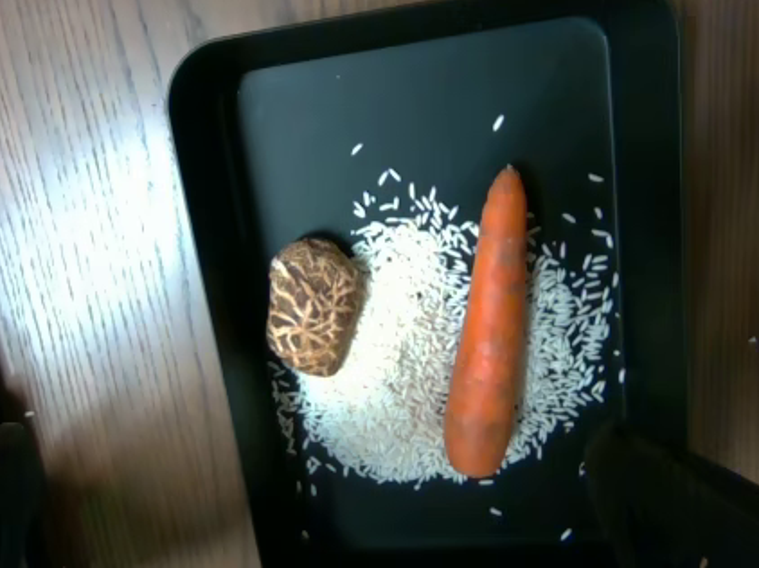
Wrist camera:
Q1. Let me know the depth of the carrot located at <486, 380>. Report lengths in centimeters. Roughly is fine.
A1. 25 cm

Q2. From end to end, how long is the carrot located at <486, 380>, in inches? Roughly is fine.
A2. 5 in

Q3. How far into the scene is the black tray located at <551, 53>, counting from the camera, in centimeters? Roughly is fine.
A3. 24 cm

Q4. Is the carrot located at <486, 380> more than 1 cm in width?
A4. Yes

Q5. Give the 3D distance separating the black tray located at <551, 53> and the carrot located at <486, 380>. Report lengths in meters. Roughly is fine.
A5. 0.14 m

